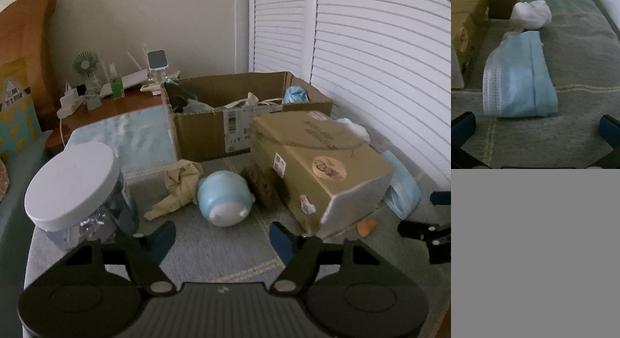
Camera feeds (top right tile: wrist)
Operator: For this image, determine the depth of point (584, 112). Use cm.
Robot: Approx. 16.4 centimetres
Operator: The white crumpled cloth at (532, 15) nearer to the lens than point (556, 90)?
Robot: No
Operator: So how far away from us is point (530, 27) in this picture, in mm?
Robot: Approx. 218 millimetres
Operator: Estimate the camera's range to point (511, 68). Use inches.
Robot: Approx. 6.1 inches
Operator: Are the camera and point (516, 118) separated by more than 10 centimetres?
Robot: Yes
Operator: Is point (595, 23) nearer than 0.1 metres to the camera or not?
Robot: No
